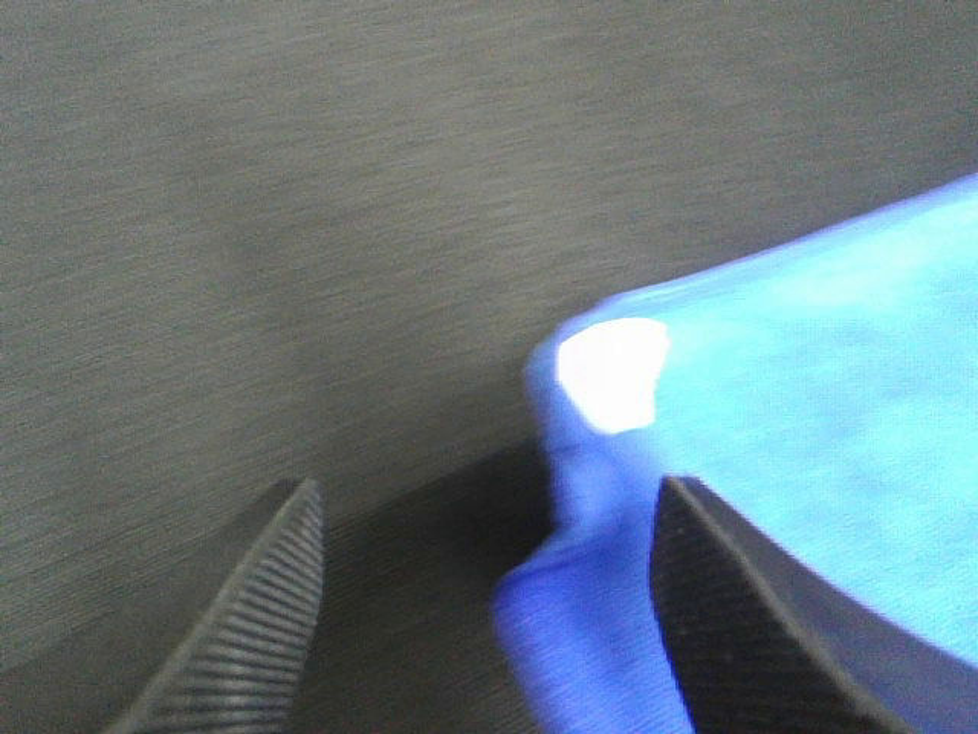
Q1. how far is the hand from the tag seen at (612, 375) at the finger tips
[a] 102 millimeters [b] 282 millimeters [c] 170 millimeters [d] 468 millimeters
A1. a

